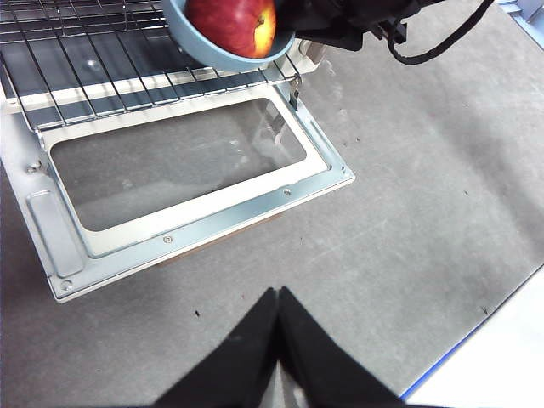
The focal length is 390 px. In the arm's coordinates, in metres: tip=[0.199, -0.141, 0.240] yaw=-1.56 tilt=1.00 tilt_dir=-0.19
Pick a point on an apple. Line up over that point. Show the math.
Apple: pixel (240, 25)
Going straight down, the gripper lands at: (195, 404)
Error right in the image ~ -0.013 m (measured in the arm's xy plane; from this camera angle, the point appears right of the landing spot)
Error up in the image ~ 0.243 m
Image right, in the arm's axes = (cos(yaw), sin(yaw)) = (cos(-1.56), sin(-1.56)) = (0.011, -1.000)
Image up, in the arm's axes = (-sin(yaw), cos(yaw)) = (1.000, 0.011)
Move = error right * image right + error up * image up = -0.013 * (0.011, -1.000) + 0.243 * (1.000, 0.011) = (0.243, 0.016) m
Goal = tip + move = (0.199, -0.141) + (0.243, 0.016) = (0.442, -0.125) m
Distance to move = sqrt(0.243**2 + 0.016**2) = 0.244 m
Lined up before moving (within 0.02 m)? 0.244 >= 0.02, so no
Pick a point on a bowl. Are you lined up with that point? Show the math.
Bowl: pixel (195, 44)
Going straight down, the gripper lands at: (195, 404)
Error right in the image ~ -0.045 m
Error up in the image ~ 0.226 m
Image right, in the arm's axes = (cos(yaw), sin(yaw)) = (cos(-1.56), sin(-1.56)) = (0.011, -1.000)
Image up, in the arm's axes = (-sin(yaw), cos(yaw)) = (1.000, 0.011)
Move = error right * image right + error up * image up = -0.045 * (0.011, -1.000) + 0.226 * (1.000, 0.011) = (0.226, 0.047) m
Goal = tip + move = (0.199, -0.141) + (0.226, 0.047) = (0.425, -0.094) m
Distance to move = sqrt(0.226**2 + 0.047**2) = 0.231 m
Lined up (within 0.02 m)? 0.231 >= 0.02, so no
